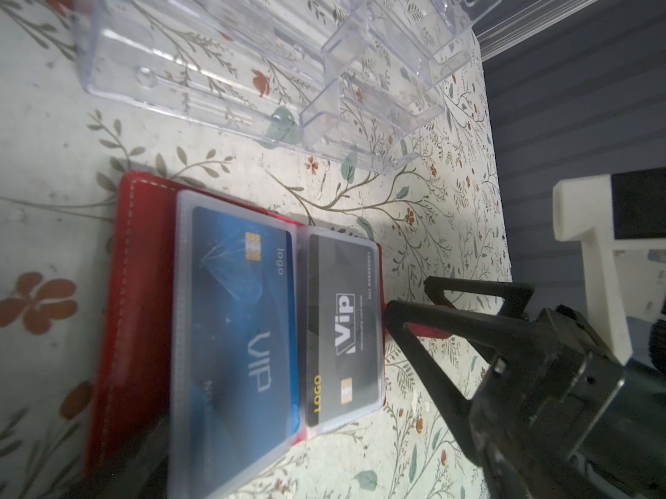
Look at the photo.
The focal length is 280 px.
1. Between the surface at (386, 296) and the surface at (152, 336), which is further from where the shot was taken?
surface at (386, 296)
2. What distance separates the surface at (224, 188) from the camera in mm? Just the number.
127
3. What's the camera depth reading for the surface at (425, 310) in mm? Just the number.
145
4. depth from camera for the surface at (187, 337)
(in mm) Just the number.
91
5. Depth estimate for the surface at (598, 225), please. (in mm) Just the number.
132
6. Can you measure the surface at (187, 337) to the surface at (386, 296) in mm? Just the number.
154
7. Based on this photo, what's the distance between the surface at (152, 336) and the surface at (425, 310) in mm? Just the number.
120
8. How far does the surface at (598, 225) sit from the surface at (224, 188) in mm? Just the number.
175
